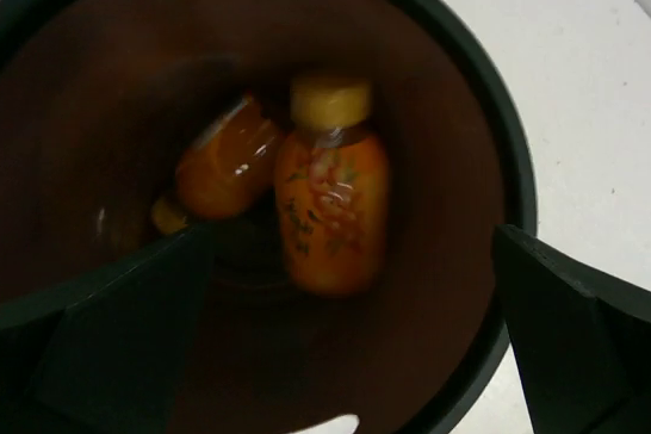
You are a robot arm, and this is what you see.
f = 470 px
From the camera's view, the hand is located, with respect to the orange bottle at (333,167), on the right.
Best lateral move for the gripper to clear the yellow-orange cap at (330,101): right.
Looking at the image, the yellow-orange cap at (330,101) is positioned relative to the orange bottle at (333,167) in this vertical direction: up.
